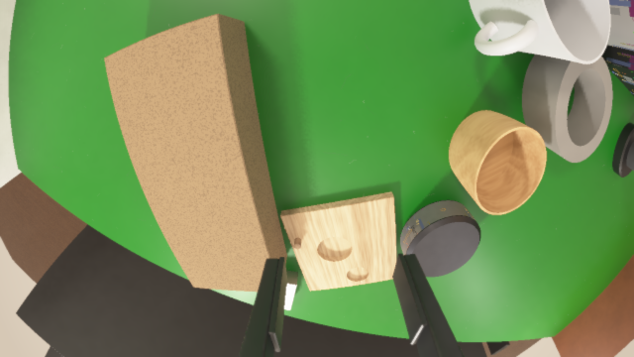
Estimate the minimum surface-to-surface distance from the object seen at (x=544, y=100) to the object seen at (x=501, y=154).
around 0.8 inches

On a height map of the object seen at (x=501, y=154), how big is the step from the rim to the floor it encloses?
around 1.9 inches

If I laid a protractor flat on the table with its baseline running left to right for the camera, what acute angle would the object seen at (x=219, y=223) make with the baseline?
around 85°

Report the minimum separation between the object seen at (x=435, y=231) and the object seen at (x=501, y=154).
around 0.8 inches

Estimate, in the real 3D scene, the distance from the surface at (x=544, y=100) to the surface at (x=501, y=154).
around 2.8 inches

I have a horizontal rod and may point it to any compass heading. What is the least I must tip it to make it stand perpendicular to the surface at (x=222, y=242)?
around 90°

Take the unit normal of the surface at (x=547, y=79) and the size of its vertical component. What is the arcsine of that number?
around 0°

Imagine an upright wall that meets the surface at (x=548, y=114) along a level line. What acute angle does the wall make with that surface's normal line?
around 90°

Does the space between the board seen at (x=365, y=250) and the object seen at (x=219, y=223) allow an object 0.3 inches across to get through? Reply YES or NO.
NO

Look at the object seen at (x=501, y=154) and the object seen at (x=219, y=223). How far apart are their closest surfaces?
around 6.5 inches

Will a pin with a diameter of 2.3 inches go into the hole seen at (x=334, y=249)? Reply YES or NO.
NO

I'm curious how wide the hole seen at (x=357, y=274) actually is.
around 1.0 inches

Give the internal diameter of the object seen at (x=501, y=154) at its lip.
around 3.0 inches

